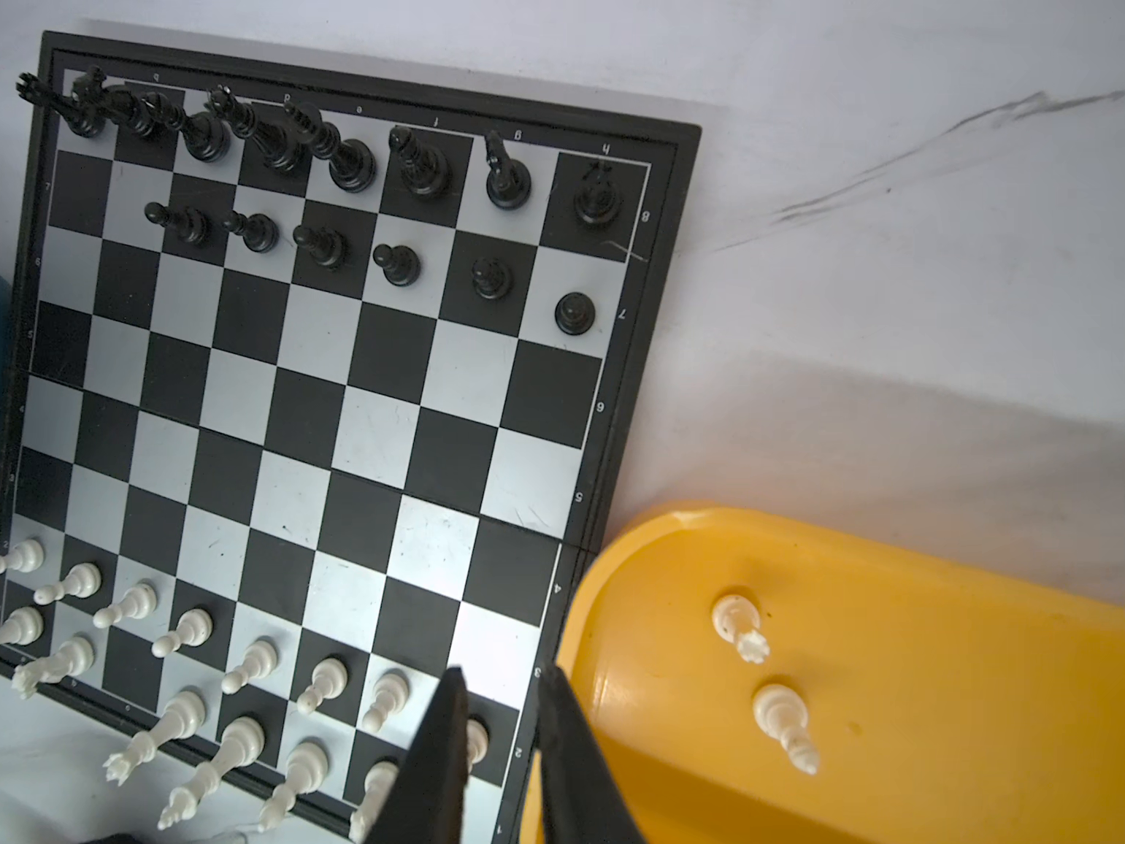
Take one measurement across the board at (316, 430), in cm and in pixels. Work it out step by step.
Physical span: about 31.5 cm
Endpoints: (259, 795), (372, 78)
Span in pixels = sqrt((372 - 259)^2 + (795 - 78)^2) = 726 px
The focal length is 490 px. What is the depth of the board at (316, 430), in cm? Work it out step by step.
Distance from the camera = focal length * physical span / span in pixels = 490 * 31.5 / 726 = 21.3 cm
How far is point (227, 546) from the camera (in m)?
0.235
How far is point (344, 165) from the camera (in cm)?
19.6
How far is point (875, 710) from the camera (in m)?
0.197
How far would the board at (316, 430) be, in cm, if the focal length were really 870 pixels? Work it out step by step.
Distance from the camera = focal length * physical span / span in pixels = 870 * 31.5 / 726 = 37.7 cm
